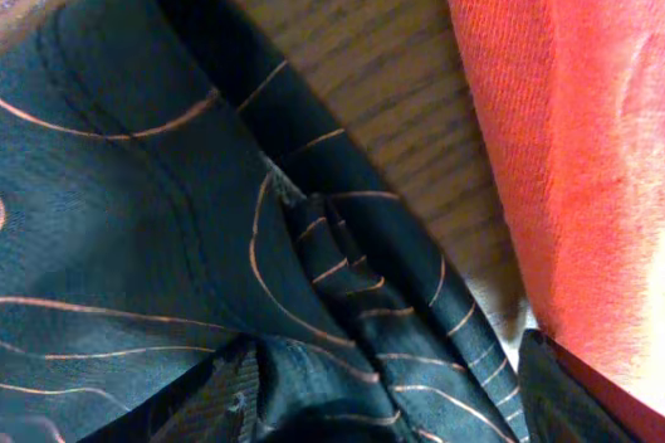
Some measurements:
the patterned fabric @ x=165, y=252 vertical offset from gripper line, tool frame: up 3.1 centimetres
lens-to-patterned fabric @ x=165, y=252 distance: 7.9 centimetres
